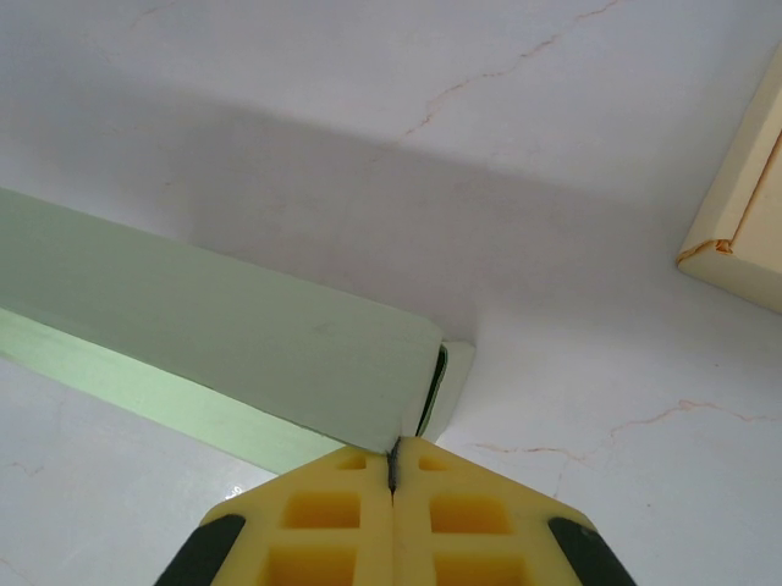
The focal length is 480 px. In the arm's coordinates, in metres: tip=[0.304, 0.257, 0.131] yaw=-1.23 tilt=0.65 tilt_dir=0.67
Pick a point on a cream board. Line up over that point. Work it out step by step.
Cream board: at (731, 249)
Spot straight below the gripper: (458, 409)
Gap right in the image ≈ 0.092 m
Gap up in the image ≈ 0.055 m
Image right, in the arm's axes = (cos(yaw), sin(yaw)) = (cos(-1.23), sin(-1.23)) = (0.334, -0.942)
Image up, in the arm's axes = (-sin(yaw), cos(yaw)) = (0.942, 0.334)
Move = gap right · image right + gap up · image up = 0.092 · (0.334, -0.942) + 0.055 · (0.942, 0.334) = (0.083, -0.068) m
Goal = tip + move = (0.304, 0.257) + (0.083, -0.068) = (0.387, 0.189) m
Distance to move = √(0.083² + (-0.068)²) = 0.107 m
Lined up already (within 0.02 m)? 0.107 ≥ 0.02, so no
